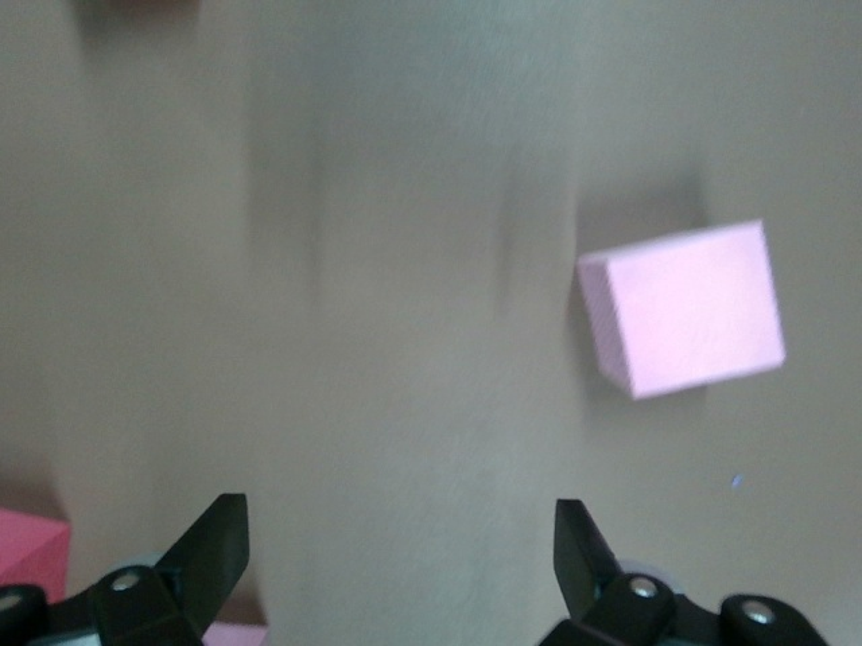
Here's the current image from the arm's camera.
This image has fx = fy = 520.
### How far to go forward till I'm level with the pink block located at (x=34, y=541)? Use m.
0.112 meters.

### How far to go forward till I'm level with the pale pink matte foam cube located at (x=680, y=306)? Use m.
0.055 meters.

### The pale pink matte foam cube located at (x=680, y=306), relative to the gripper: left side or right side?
Right.

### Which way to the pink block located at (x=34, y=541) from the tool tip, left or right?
Left.

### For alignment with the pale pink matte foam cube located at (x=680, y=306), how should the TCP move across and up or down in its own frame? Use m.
Right 0.111 meters; up 0.067 meters.

